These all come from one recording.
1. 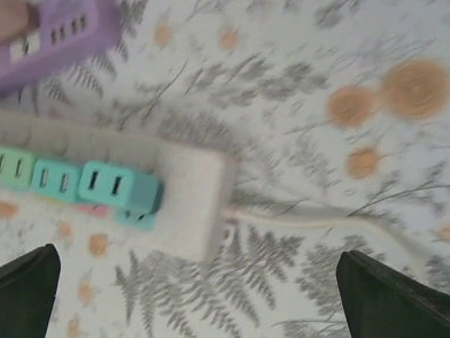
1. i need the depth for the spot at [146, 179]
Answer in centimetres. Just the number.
29.5
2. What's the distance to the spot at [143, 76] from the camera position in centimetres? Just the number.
37.3
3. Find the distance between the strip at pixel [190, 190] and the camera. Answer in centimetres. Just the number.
31.3
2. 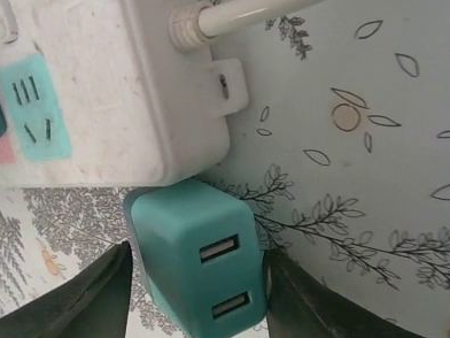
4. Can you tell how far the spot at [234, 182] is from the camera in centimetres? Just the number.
14.9
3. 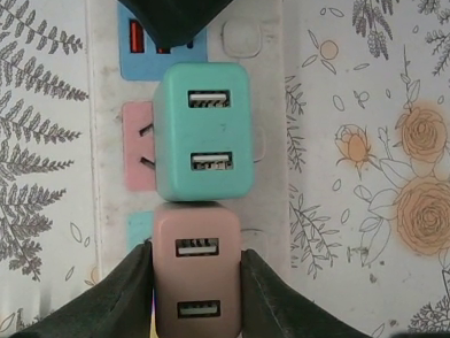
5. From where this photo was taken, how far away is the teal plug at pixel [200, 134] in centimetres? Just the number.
13.0
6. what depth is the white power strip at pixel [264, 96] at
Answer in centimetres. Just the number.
18.4
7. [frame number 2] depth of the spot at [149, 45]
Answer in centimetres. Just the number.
11.2
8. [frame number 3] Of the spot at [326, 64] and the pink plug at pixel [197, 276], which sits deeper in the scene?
spot at [326, 64]
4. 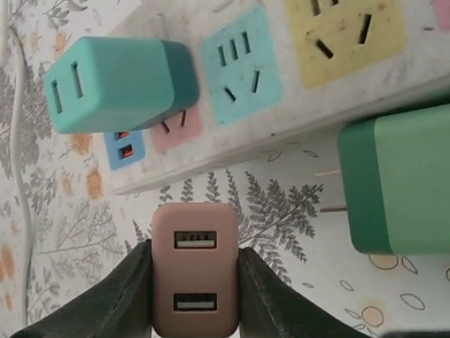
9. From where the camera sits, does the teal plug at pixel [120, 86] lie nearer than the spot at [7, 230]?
yes
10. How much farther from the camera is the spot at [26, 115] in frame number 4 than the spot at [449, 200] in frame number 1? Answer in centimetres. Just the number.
10.7
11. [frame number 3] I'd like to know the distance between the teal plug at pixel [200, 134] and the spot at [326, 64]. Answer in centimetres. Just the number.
11.7
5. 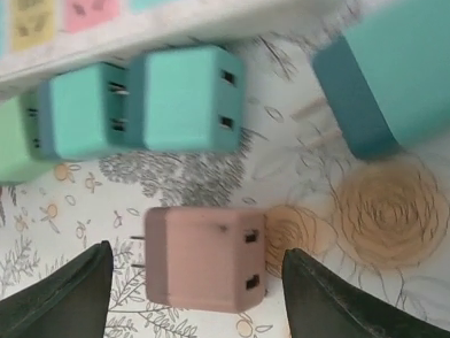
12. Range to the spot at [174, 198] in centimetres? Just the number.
21.3
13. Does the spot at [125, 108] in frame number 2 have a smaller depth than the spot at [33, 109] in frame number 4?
yes
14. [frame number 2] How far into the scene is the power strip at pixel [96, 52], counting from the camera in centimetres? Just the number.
12.3
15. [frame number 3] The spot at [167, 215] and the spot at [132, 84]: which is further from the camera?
spot at [132, 84]
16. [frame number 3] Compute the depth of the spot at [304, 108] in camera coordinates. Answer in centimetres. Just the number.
22.1
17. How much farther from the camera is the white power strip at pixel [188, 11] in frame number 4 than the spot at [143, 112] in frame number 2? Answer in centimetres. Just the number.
6.1
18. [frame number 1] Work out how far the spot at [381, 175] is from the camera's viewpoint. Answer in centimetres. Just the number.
29.8
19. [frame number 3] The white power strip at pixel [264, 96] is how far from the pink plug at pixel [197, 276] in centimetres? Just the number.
8.5
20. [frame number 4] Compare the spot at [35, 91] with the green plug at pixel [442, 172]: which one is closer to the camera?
green plug at pixel [442, 172]
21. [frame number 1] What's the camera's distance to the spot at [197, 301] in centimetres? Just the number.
33.7
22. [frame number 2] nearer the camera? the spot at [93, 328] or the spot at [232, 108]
spot at [93, 328]
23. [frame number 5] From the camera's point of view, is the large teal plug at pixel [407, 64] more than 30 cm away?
no
